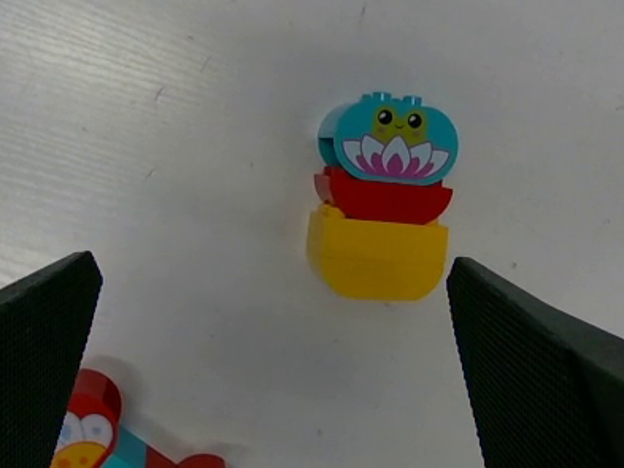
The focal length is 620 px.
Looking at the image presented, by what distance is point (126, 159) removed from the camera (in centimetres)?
29.7

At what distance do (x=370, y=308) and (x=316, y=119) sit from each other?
105 mm

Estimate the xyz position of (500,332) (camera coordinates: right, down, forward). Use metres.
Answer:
(0.034, 0.018, 0.116)

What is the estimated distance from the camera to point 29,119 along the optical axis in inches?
11.18

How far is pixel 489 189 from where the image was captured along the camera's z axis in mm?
344

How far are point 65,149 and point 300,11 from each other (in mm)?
134

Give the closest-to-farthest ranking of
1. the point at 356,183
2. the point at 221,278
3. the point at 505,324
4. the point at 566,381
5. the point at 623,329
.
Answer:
the point at 566,381
the point at 505,324
the point at 356,183
the point at 221,278
the point at 623,329

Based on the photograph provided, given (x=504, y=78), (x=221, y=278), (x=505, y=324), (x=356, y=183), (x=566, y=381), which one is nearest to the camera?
(x=566, y=381)

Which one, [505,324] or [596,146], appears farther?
[596,146]

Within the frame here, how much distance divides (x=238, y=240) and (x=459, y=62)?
15.1 centimetres

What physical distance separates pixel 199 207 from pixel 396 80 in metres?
0.12

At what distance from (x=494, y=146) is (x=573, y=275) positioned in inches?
3.59

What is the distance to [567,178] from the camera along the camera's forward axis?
13.96 inches

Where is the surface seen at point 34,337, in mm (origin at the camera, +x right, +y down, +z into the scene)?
(-52, 19, 116)

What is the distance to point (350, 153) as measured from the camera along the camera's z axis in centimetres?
29.0

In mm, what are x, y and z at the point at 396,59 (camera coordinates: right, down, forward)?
(44, -91, 321)

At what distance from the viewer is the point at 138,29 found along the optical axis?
28.9cm

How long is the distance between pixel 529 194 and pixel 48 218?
255 mm

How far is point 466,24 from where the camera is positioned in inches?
12.88

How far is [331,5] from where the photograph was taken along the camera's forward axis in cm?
30.9

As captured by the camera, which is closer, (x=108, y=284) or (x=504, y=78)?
(x=108, y=284)

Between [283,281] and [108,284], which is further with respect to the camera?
[283,281]

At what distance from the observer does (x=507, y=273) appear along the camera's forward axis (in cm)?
35.4
